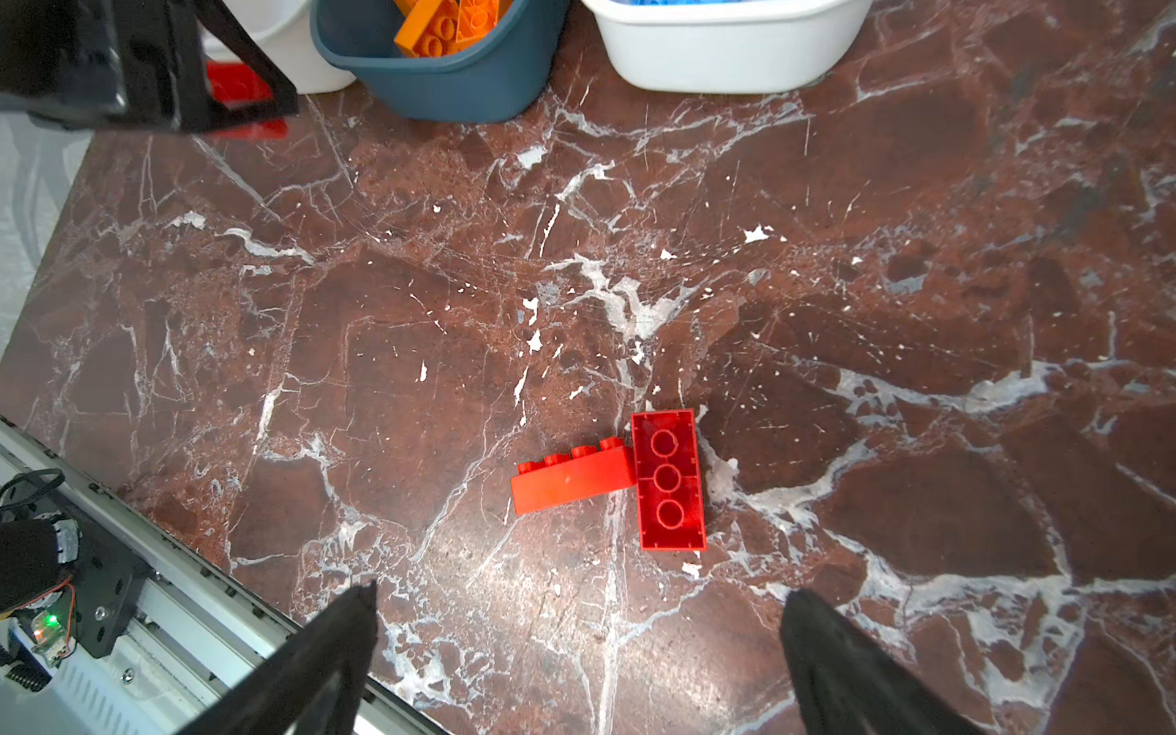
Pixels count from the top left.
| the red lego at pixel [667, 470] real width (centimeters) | 3.2 |
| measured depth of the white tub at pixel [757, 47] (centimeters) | 20.9 |
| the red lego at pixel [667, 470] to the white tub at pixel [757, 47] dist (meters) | 0.205 |
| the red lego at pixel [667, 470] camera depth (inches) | 8.3 |
